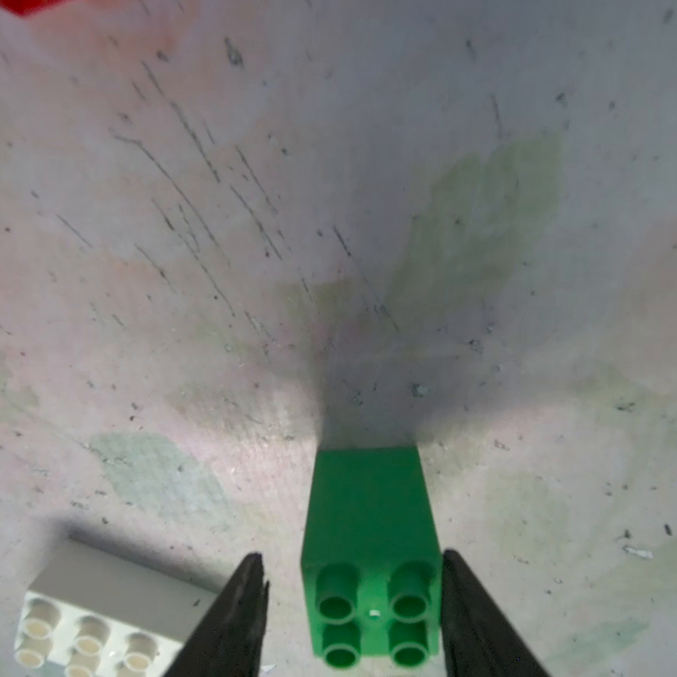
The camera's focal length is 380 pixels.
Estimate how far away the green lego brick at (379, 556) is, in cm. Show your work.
Real span ≈ 3.1 cm
Endpoints: (301, 558), (440, 556)
Span in pixels = sqrt((440 - 301)^2 + (558 - 556)^2) = 139 px
Depth = focal length * real span / span in pixels = 380 * 3.1 / 139 = 8.5 cm
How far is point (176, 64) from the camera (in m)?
0.084
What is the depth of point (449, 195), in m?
0.093
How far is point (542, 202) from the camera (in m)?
0.093
